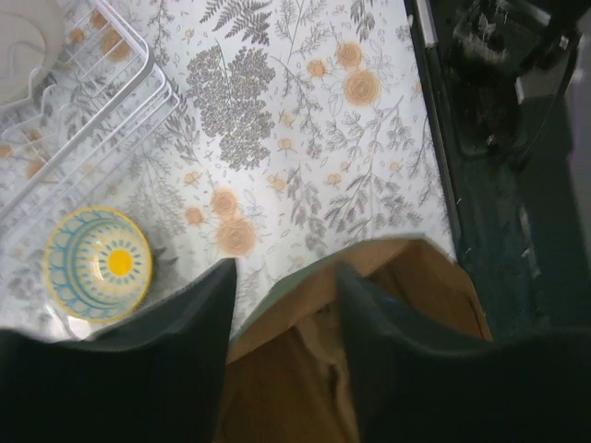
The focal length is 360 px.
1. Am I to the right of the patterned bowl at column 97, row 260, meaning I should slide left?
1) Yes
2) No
1
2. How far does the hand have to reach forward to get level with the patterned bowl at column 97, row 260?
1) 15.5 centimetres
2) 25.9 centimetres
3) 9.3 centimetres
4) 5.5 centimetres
1
